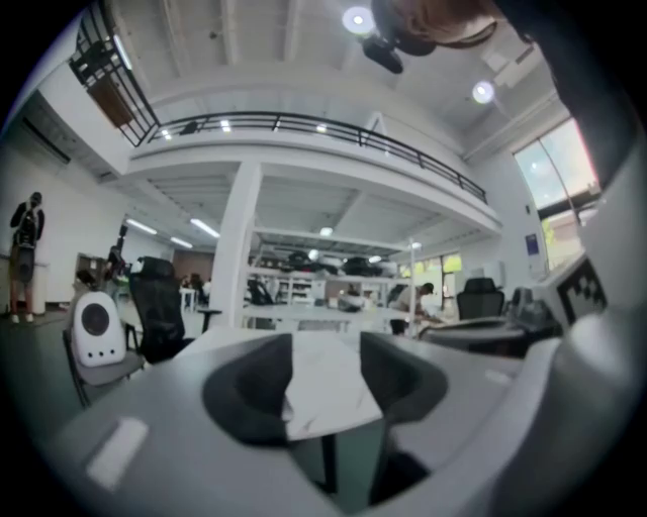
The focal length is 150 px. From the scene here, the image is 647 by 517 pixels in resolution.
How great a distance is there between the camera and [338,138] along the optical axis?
205.3 centimetres

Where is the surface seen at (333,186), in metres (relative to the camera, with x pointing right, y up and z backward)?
(0.131, 1.169, -2.292)

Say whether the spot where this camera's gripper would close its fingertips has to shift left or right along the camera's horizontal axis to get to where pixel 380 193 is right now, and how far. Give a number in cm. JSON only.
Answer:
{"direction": "right", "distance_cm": 76.2}

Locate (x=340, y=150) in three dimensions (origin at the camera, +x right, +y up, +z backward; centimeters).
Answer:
(18.3, 130.2, -159.7)

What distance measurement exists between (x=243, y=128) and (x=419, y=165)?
3.112m

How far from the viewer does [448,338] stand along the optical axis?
0.350 ft

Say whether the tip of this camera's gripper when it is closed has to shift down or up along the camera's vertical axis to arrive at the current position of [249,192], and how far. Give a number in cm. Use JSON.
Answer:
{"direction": "up", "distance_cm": 74.2}

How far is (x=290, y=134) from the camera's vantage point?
4.912 feet

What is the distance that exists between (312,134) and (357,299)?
251.3 centimetres

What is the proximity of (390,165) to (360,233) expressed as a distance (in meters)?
2.460

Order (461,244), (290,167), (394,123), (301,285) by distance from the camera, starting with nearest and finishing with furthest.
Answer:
(290,167) < (394,123) < (461,244) < (301,285)

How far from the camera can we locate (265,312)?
1.400m

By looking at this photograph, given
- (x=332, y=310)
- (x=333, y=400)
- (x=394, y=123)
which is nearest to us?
(x=333, y=400)

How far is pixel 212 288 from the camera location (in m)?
1.186

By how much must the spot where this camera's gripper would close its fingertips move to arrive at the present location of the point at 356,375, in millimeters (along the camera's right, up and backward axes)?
(94, -325, -313)

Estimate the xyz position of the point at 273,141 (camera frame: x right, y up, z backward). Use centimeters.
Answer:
(-59.6, 136.8, -146.4)

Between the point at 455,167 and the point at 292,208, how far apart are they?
172.34 inches

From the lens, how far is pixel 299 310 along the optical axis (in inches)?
67.91

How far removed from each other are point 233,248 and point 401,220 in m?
3.333

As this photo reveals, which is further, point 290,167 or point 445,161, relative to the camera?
point 445,161

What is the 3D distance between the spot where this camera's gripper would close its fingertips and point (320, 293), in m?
6.134

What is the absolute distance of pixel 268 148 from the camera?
1.507 m

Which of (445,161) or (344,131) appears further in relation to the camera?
(445,161)

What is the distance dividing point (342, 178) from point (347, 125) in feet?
4.209

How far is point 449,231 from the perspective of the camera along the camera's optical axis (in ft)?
11.960

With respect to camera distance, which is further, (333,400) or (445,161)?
(445,161)

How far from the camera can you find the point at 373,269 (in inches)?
65.82
